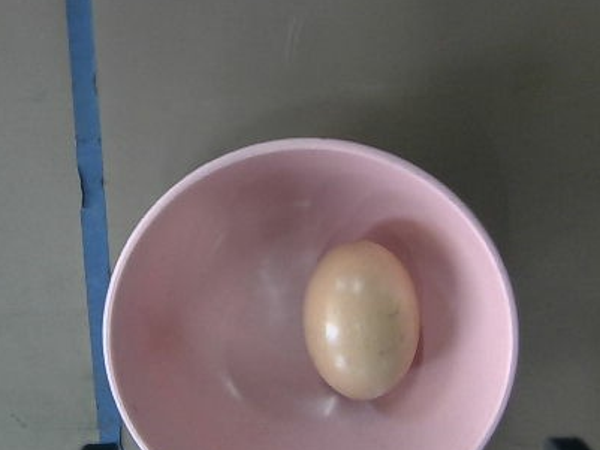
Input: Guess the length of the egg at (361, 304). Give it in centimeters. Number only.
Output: 5.8
